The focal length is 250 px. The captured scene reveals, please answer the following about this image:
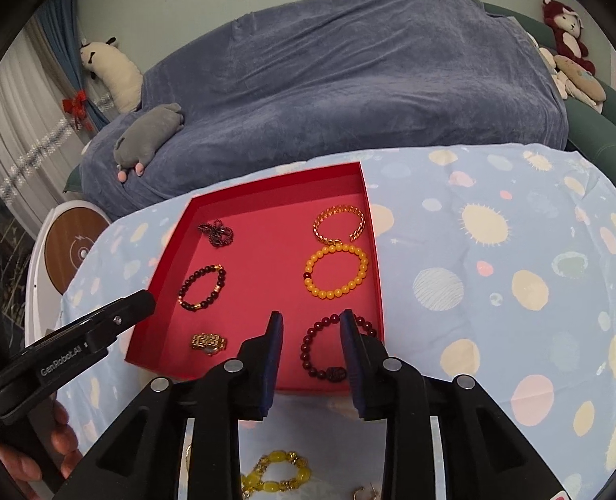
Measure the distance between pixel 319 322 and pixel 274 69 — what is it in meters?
1.137

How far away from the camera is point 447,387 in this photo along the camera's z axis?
0.067 meters

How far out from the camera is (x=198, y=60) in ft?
3.214

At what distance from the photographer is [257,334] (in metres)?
0.222

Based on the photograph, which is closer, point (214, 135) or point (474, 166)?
point (474, 166)

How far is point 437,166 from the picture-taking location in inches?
12.24

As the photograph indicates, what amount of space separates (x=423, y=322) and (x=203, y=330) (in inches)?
8.58

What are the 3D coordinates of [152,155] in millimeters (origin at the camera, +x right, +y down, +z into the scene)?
(-702, -433, 903)

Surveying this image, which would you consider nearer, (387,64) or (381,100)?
(381,100)

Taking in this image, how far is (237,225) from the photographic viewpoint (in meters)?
0.333

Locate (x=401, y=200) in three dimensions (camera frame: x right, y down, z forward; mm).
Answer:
(114, -62, 286)

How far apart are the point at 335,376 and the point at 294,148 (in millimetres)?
726

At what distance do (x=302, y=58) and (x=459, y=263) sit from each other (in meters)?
1.100

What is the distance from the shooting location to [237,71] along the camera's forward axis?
954mm

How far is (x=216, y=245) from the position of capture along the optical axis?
315 millimetres

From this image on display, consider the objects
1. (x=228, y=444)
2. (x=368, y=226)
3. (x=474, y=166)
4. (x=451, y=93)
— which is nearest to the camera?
(x=228, y=444)

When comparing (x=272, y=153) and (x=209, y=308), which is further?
(x=272, y=153)

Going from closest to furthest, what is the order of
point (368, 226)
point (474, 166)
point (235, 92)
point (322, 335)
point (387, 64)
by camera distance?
1. point (322, 335)
2. point (368, 226)
3. point (474, 166)
4. point (387, 64)
5. point (235, 92)

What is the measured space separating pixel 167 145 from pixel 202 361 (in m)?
1.076

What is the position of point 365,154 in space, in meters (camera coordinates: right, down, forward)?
(0.092, -0.155, 0.374)

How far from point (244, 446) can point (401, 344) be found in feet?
0.522

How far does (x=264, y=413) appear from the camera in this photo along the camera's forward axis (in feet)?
0.215

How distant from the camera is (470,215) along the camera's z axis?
0.791 feet
